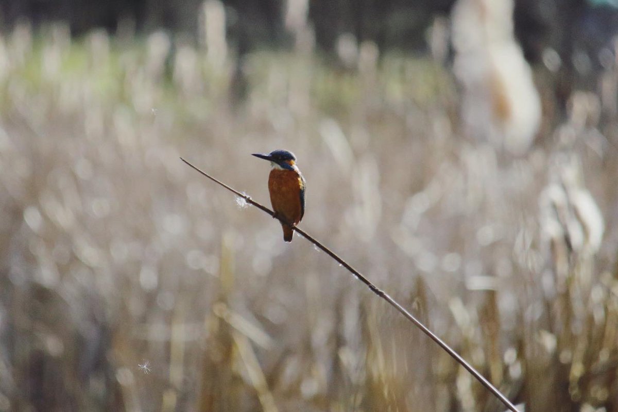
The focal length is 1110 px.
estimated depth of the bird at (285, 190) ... 1.5 metres.
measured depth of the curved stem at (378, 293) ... 1.6 metres.
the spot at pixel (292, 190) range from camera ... 1.5 metres.
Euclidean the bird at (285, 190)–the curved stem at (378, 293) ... 0.2 metres.
